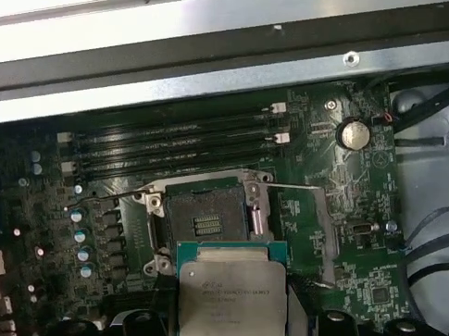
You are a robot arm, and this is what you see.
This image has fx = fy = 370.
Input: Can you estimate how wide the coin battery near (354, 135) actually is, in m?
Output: 0.024 m.
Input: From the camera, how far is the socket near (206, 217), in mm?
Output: 271 mm.
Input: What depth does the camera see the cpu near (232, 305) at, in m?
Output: 0.148 m.
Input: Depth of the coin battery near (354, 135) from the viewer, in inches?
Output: 10.4 in.
